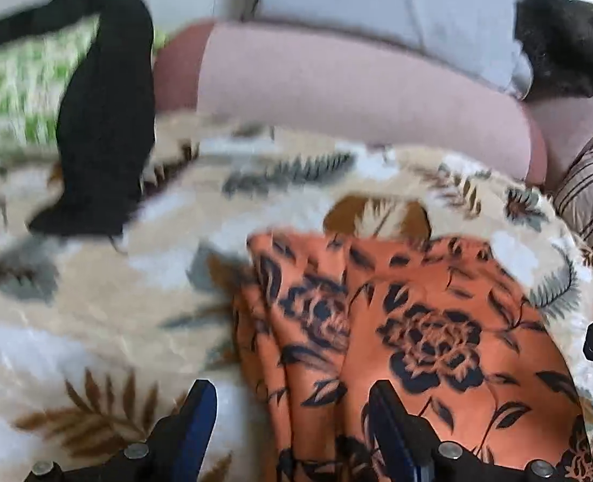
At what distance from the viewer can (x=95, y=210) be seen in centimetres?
29.7

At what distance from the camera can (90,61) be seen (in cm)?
31.4

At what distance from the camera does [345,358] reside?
0.166 m

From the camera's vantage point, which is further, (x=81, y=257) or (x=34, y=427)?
(x=81, y=257)

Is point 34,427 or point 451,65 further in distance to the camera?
point 451,65

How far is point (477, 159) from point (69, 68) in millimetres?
648

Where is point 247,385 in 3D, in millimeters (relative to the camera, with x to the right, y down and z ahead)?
(-31, 89, 190)

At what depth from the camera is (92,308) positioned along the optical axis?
0.218 meters

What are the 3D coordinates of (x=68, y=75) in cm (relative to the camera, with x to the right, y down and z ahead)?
(-27.1, -22.1, 29.9)

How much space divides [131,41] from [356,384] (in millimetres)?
517

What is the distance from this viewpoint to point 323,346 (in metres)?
0.170

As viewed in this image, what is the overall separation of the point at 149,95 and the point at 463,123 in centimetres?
51.1

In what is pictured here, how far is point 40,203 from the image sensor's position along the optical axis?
296 mm

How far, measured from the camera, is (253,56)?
0.465 m

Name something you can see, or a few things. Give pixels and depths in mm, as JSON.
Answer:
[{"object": "orange cloth", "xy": [427, 362], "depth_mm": 171}, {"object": "blanket", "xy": [49, 336], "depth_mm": 184}]

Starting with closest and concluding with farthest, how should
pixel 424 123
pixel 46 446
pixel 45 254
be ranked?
1. pixel 46 446
2. pixel 45 254
3. pixel 424 123

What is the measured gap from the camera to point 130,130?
1.163ft

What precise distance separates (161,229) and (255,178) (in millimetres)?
138
